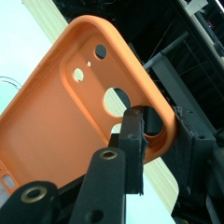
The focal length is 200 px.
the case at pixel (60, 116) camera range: 11.8 cm
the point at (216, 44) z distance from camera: 102.1 cm
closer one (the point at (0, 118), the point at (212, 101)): the point at (0, 118)
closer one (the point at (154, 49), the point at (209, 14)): the point at (209, 14)
